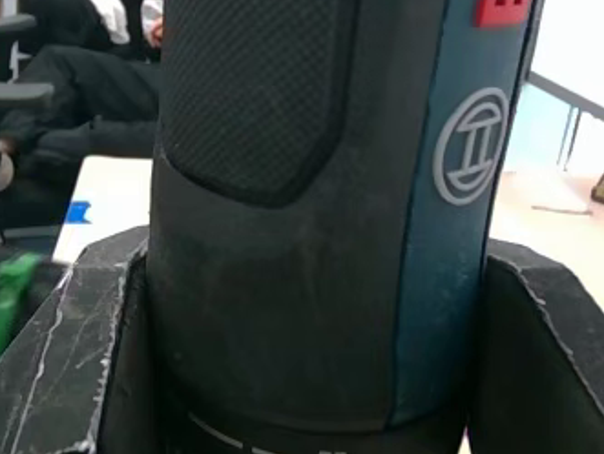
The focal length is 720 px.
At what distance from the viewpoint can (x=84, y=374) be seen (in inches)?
2.46

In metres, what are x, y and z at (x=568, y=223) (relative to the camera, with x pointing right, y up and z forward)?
(0.239, 0.005, 0.663)

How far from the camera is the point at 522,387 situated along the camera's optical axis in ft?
0.242

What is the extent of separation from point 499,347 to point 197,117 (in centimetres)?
4.0

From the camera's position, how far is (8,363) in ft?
0.212

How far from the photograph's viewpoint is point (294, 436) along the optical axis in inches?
2.94

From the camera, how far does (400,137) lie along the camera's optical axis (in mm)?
61

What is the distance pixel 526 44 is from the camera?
0.067m

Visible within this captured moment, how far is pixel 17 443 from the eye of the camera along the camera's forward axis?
58 mm

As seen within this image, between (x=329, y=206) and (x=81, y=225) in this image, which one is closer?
(x=329, y=206)

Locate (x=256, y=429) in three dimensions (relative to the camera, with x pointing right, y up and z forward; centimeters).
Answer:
(-0.5, -2.1, 7.5)

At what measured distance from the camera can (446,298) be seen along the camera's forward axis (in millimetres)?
72

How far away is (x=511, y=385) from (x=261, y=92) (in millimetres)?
40

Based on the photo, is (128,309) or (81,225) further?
(81,225)

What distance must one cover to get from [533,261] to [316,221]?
0.029 meters

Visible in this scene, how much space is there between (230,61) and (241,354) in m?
0.029

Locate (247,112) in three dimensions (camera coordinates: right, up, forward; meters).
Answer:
(-0.005, 0.010, 0.062)

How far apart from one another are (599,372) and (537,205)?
0.661m

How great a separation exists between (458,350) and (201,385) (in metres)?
0.027

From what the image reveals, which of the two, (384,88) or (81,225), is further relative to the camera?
(81,225)

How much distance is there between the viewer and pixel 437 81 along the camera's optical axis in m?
0.060
